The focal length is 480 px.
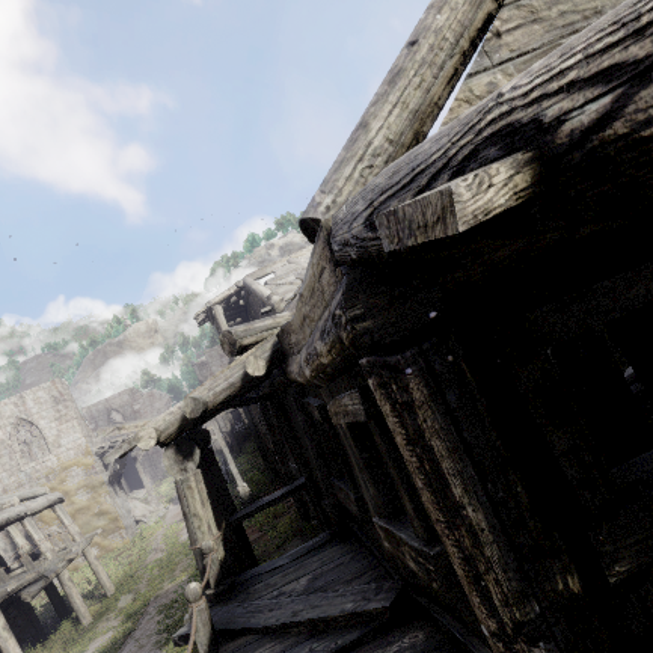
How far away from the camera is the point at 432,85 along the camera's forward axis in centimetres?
337

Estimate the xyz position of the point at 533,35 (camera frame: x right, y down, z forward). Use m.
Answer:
(1.37, -1.94, 3.72)

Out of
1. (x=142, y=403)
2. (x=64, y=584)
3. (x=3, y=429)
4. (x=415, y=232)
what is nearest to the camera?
(x=415, y=232)

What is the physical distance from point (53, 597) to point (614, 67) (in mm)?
24293

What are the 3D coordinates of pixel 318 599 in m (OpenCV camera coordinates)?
(-0.09, 2.91, 4.84)

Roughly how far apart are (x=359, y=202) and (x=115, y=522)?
30.9 meters

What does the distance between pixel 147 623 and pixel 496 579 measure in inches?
561

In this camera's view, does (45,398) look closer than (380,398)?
No

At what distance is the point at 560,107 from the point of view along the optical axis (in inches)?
47.1

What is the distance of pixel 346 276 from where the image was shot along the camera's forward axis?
275 cm

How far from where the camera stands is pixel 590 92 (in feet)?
3.67

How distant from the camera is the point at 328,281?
327cm

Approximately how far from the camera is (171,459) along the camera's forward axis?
6.84 m

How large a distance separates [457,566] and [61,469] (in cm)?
3101

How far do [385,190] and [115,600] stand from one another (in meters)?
19.9

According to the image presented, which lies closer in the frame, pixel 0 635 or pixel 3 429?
pixel 0 635

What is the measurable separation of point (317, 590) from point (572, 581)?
3781mm

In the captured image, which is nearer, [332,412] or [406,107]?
[406,107]

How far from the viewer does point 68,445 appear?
2775cm

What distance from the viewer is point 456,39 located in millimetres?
3446

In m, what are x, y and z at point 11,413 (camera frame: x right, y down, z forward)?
(-19.47, 5.42, 27.33)

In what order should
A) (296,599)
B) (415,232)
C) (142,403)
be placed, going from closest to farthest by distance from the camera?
1. (415,232)
2. (296,599)
3. (142,403)

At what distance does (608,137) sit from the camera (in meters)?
1.09
